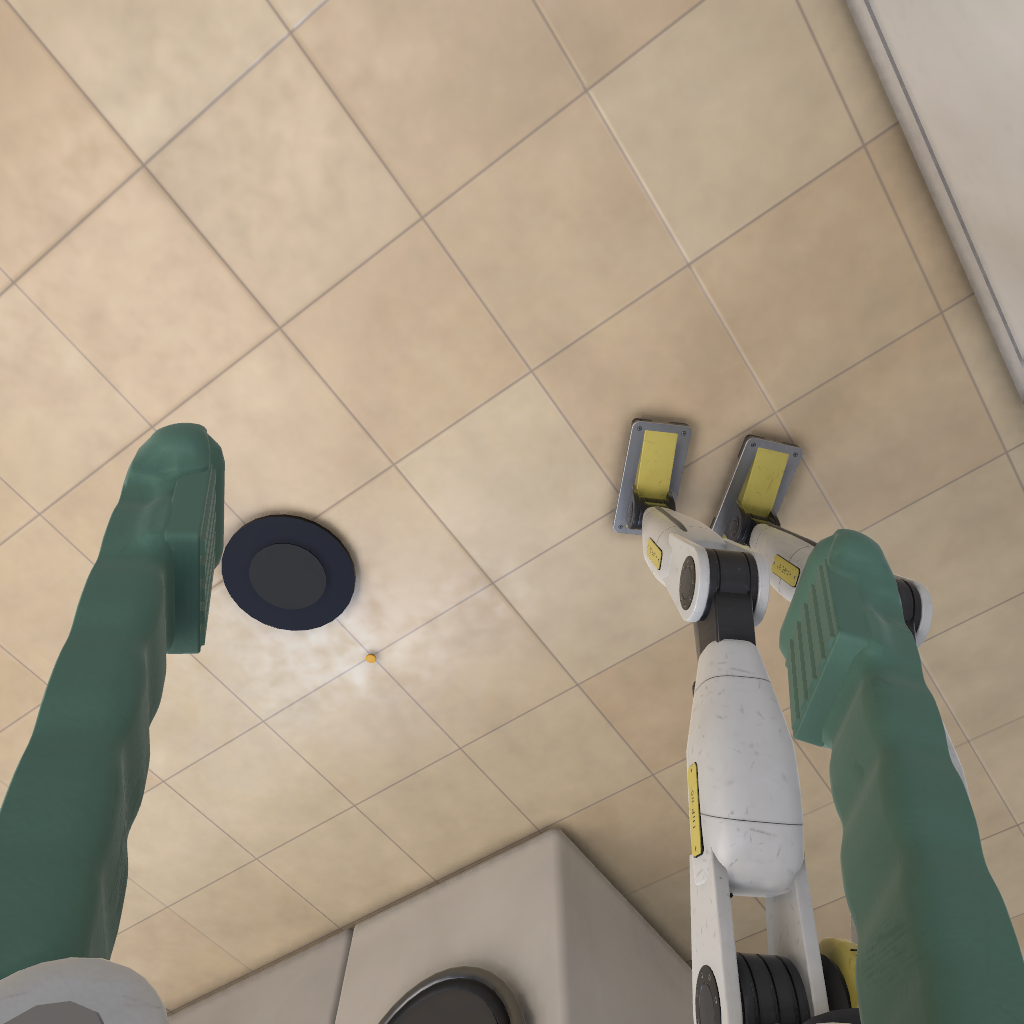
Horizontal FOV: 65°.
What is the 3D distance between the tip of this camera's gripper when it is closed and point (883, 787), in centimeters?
8.9

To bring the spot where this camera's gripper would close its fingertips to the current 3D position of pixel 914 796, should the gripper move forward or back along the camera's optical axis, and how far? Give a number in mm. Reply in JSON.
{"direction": "back", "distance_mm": 69}

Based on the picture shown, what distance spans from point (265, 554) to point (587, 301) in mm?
766

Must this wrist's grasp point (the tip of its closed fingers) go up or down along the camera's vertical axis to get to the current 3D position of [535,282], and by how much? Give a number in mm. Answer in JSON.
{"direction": "up", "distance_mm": 386}

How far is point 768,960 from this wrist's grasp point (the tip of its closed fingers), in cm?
74.8

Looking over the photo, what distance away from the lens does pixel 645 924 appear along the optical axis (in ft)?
6.541

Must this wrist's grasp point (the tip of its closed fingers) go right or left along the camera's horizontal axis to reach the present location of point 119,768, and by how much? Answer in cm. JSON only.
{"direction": "left", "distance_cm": 4.6}

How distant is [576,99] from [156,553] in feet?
4.099

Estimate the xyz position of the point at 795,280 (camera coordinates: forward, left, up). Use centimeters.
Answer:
(131.5, -46.7, 38.2)

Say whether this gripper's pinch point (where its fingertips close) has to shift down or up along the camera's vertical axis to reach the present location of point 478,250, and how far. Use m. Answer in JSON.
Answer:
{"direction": "up", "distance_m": 0.432}

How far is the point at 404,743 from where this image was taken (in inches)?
69.73

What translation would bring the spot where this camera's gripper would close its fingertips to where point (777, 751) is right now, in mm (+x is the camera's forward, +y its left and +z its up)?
(641, -271, -239)

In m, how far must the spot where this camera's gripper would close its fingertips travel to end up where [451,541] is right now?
1.370

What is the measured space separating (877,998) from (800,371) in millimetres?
1400

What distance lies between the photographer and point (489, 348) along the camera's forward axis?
53.96 inches

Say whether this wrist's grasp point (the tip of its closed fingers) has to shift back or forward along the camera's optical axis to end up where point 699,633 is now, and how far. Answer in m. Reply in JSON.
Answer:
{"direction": "forward", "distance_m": 0.804}

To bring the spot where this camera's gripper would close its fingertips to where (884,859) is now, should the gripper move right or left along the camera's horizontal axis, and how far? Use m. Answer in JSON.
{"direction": "right", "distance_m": 0.049}

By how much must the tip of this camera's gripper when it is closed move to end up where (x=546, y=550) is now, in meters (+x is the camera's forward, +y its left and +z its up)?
(1.371, -0.066, -0.068)

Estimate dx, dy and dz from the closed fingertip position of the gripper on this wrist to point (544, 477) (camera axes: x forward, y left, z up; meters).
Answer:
(1.302, -0.059, 0.070)

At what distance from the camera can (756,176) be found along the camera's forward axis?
124.5 cm
